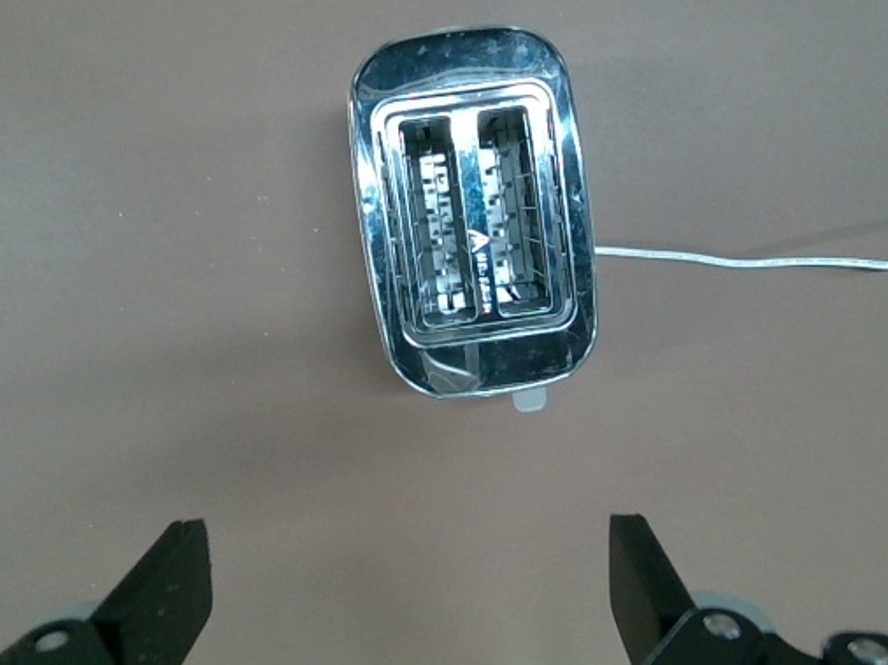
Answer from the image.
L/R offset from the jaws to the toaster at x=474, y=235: 0.03 metres right
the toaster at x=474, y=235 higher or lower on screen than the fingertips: higher
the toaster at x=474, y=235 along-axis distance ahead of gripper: 0.30 metres
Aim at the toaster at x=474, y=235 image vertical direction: up
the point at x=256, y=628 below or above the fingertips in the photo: below
